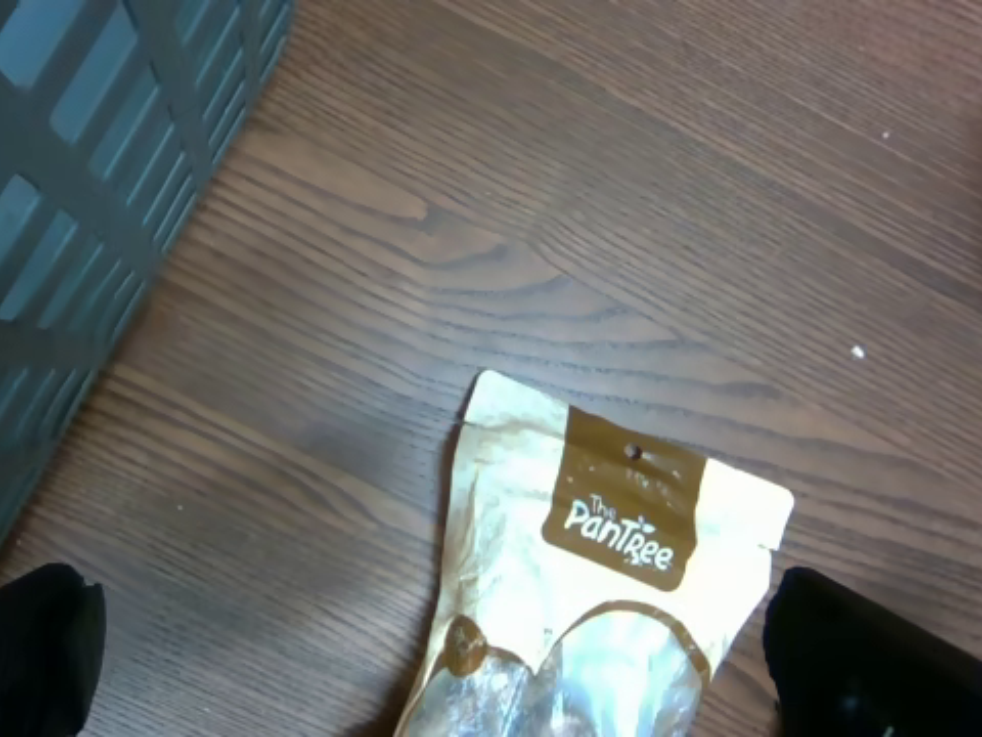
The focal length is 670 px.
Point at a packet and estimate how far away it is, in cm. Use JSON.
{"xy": [616, 533], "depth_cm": 27.7}
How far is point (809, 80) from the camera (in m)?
0.33
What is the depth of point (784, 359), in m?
0.31
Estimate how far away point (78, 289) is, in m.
0.19
